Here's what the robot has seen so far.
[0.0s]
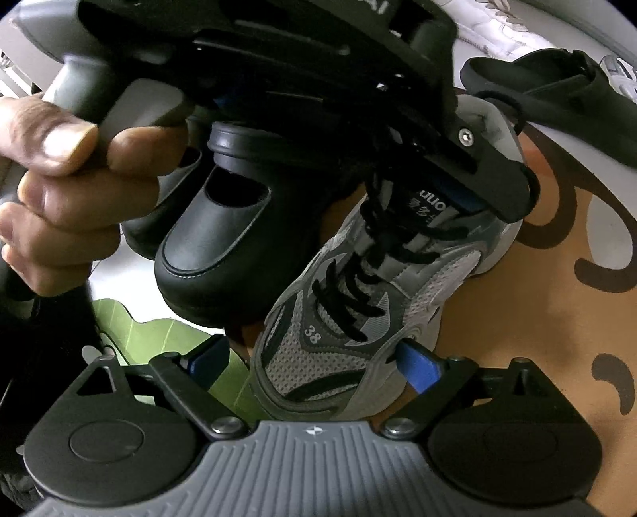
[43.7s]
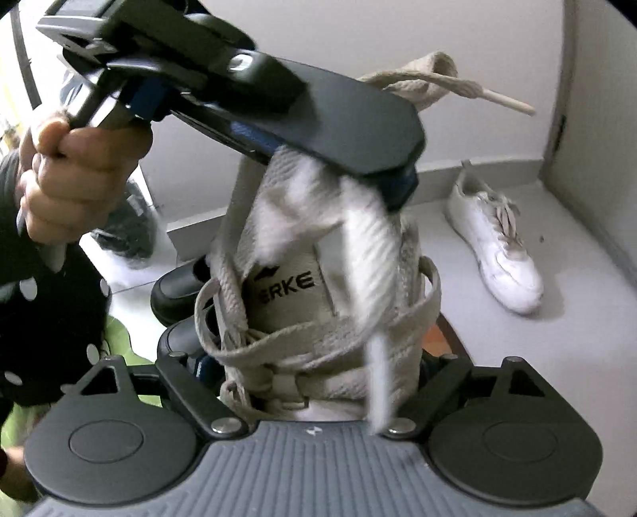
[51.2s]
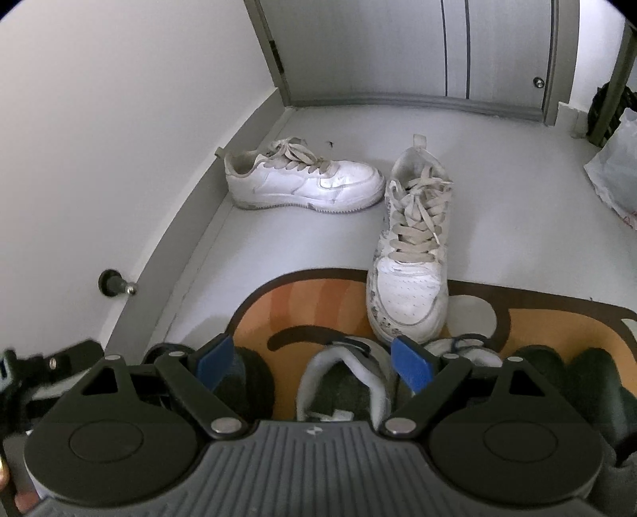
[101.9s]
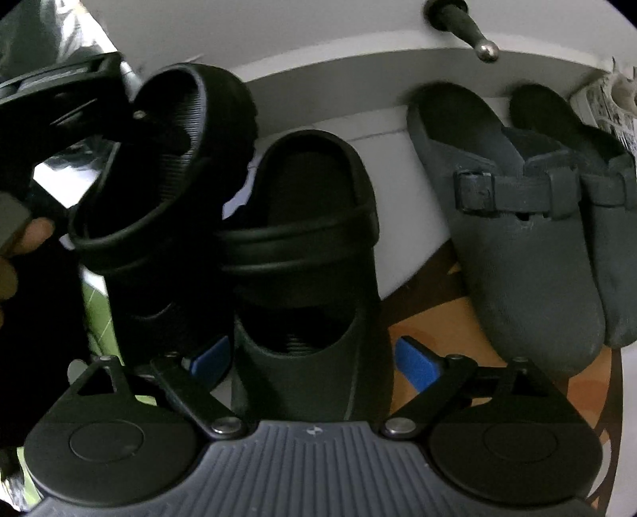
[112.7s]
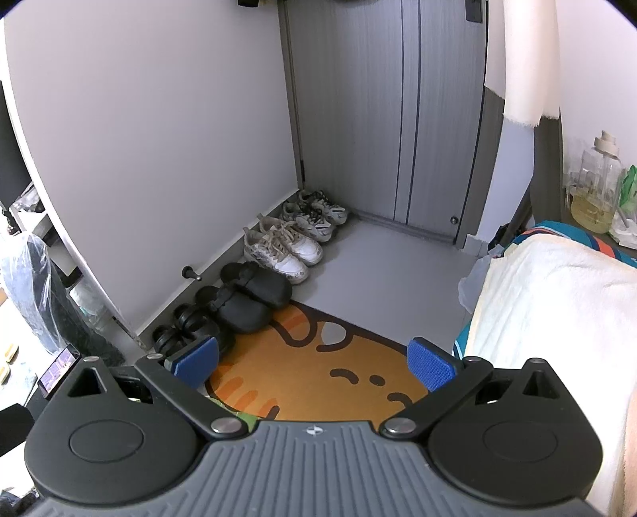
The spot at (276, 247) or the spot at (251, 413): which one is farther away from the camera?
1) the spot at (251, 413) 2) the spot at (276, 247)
2
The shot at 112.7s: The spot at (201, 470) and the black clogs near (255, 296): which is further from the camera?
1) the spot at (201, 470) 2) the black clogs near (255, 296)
2
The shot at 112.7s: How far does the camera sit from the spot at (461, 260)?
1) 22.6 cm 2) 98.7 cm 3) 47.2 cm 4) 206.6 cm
2
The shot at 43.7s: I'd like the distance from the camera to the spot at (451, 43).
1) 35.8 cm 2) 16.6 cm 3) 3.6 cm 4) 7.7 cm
1
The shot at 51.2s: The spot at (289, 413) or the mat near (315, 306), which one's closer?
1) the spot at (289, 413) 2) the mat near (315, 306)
1
